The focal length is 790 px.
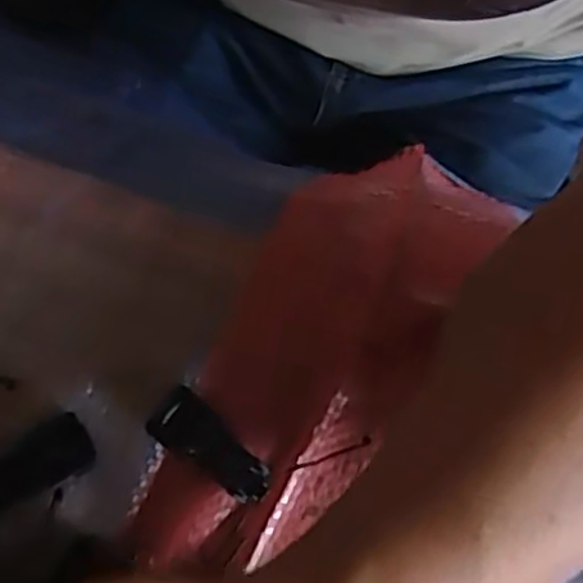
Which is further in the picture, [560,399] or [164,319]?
[164,319]

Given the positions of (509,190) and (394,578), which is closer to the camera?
(394,578)

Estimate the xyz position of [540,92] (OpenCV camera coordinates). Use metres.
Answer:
(0.142, -0.114, 0.456)

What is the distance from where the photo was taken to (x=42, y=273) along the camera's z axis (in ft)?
0.987

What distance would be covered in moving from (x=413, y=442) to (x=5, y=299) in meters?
0.166

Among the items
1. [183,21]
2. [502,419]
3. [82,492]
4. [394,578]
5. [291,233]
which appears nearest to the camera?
[394,578]

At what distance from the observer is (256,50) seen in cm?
44.7

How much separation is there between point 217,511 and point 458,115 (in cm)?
27.5

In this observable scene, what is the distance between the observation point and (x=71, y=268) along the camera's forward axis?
301 millimetres

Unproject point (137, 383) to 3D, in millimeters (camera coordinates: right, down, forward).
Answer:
(-57, 34, 289)

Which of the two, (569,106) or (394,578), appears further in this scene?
(569,106)

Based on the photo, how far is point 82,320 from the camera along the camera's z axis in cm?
29.7

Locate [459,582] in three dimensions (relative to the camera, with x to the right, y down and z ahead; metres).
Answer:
(0.038, 0.066, 0.184)

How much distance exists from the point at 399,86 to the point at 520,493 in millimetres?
305

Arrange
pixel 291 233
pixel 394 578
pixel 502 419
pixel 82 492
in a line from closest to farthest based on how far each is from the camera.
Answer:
pixel 394 578
pixel 502 419
pixel 82 492
pixel 291 233

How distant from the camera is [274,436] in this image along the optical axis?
28.8cm

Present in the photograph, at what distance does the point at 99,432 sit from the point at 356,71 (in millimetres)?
264

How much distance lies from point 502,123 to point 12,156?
27.8 centimetres

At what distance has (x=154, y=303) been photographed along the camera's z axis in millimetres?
297

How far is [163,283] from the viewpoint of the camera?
299 mm

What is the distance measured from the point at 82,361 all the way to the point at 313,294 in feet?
0.300

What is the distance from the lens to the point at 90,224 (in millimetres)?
305

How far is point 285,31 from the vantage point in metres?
0.431
